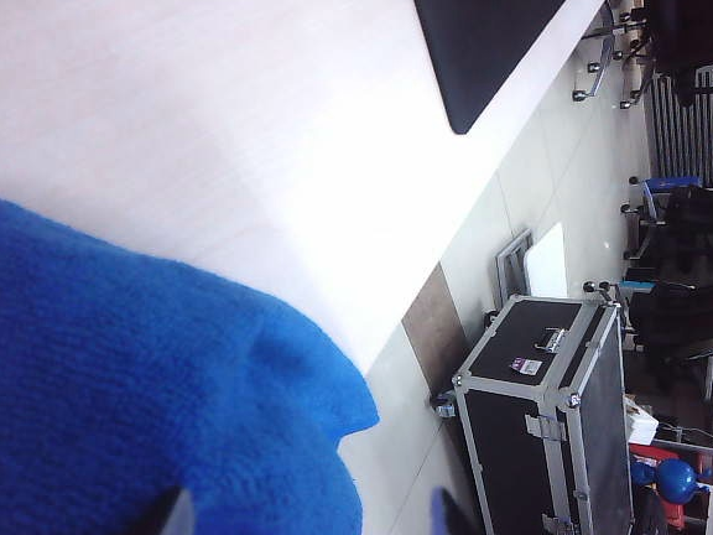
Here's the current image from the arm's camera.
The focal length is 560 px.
Operator: Find the distance between point <680, 476> and the camera. [cm] Reply in plain English.
Robot: Point <680, 476> sits 250 centimeters from the camera.
Operator: Please give distance of point <665, 259> from point <108, 25>. [cm] Reply in plain English.
Robot: The vector from point <665, 259> to point <108, 25> has a length of 519 centimeters.
Operator: Camera-to-point <53, 256> range? [cm] Reply in plain English.
Robot: From the viewpoint of this photo, point <53, 256> is 13 centimeters away.
